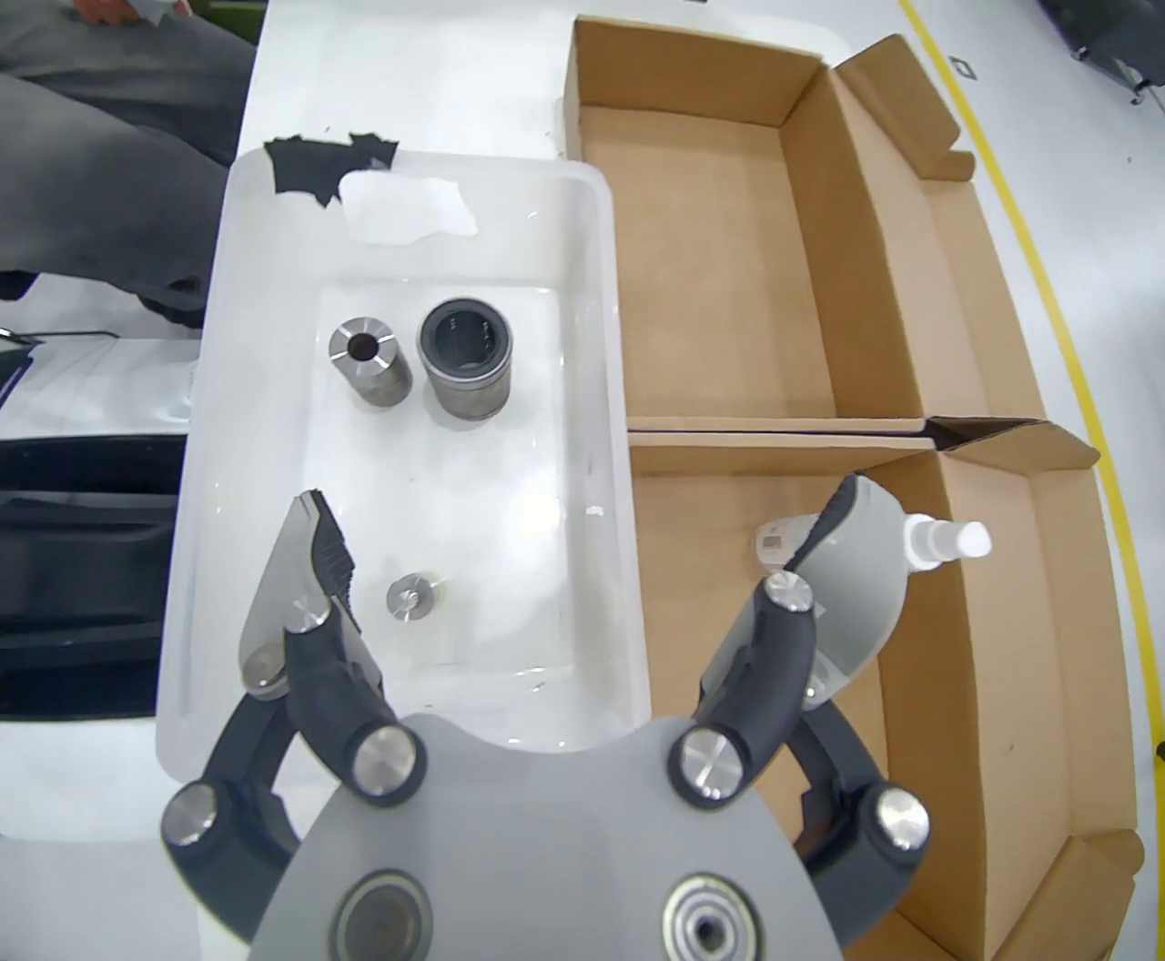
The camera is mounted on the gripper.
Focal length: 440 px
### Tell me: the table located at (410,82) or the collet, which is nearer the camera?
The collet.

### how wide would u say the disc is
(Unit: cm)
Approx. 2.6 cm.

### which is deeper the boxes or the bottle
The boxes.

